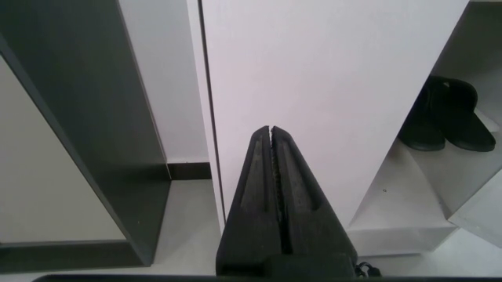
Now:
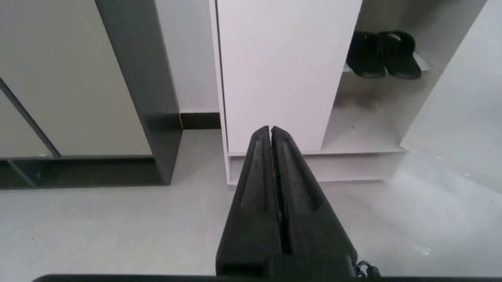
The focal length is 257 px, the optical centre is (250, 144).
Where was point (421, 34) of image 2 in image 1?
[483, 83]
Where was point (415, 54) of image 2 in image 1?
[477, 111]
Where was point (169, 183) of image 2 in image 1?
[150, 263]
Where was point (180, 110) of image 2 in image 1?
[168, 160]
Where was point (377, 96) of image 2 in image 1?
hidden
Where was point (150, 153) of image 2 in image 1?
[123, 237]
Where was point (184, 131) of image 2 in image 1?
[173, 182]
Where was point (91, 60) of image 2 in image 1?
[21, 142]
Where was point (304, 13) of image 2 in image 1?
[347, 78]
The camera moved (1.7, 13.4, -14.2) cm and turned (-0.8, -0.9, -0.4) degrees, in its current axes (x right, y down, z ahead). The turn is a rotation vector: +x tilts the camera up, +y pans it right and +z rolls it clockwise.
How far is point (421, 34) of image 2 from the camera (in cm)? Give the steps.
Same point in image 1: (483, 83)
Lens distortion: small
With the camera's turn undone = (483, 83) rotated by (0.8, 0.9, 0.4) degrees = (492, 80)
Parallax in x = 492 - 421 = 71 px
Pixels from centre = 492 - 250 = 242 px
Depth = (focal length * move right - pixels from centre * move ahead) / parallax = (257 * 1.7 - 242 * (-14.2)) / 71 = (436.9 - (-3436.4)) / 71 = 3873.3 / 71 = 54.6 cm
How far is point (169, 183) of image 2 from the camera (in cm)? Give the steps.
Same point in image 1: (150, 263)
Lens distortion: small
With the camera's turn undone = (150, 263) rotated by (0.8, 0.9, 0.4) degrees = (154, 257)
Parallax in y = 257 - 183 = 74 px
Pixels from centre = 257 - 144 = 113 px
Depth = (focal length * move down - pixels from centre * move ahead) / parallax = (257 * 13.4 - 113 * (-14.2)) / 74 = (3443.8 - (-1604.6)) / 74 = 5048.4 / 74 = 68.2 cm
